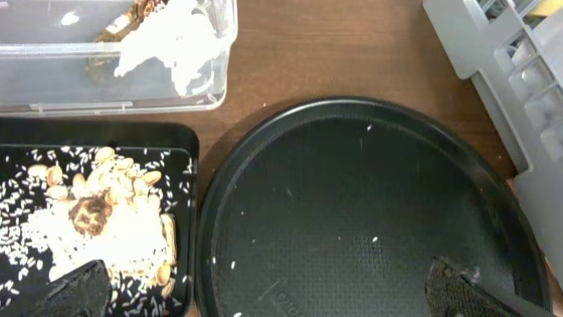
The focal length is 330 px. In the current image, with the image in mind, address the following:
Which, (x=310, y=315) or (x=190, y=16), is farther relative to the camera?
(x=190, y=16)

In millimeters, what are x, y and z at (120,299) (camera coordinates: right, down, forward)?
(-143, 125, 282)

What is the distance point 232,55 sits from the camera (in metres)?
0.42

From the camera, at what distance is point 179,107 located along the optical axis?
371 millimetres

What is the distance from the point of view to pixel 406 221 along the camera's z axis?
0.36 m

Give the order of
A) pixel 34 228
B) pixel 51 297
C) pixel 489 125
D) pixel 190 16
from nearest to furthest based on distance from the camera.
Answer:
1. pixel 51 297
2. pixel 34 228
3. pixel 190 16
4. pixel 489 125

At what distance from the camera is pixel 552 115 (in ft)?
1.19

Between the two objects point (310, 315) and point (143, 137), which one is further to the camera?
point (143, 137)

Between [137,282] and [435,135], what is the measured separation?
1.212 feet

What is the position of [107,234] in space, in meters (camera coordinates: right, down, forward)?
(-0.164, 0.072, 0.299)

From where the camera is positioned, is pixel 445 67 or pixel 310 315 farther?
pixel 445 67

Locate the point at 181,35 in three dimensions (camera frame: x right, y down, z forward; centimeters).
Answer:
(-11.3, -13.8, 36.4)

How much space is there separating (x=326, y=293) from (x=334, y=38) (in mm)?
336

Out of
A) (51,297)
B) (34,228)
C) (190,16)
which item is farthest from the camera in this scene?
(190,16)

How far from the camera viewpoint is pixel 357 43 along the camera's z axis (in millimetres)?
468

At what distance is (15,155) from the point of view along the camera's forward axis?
0.32m

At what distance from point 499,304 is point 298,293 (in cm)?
26.3

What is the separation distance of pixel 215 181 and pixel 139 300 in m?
0.13

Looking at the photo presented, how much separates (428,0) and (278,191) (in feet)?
1.32

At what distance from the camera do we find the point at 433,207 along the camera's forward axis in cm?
37.5

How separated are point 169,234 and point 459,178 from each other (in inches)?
13.32

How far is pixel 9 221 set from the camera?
0.948ft

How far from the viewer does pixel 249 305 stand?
0.30m
